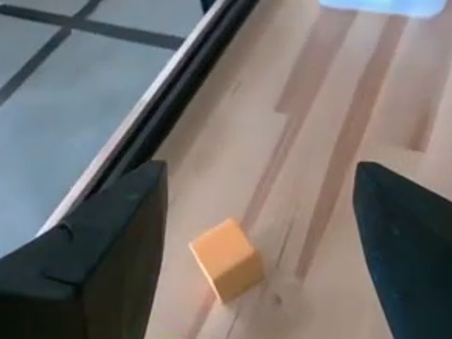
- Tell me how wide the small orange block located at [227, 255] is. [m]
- 0.033 m
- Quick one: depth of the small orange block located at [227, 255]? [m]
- 0.281 m
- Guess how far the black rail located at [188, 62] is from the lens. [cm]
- 43.5 cm
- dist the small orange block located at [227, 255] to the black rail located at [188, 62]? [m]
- 0.197 m
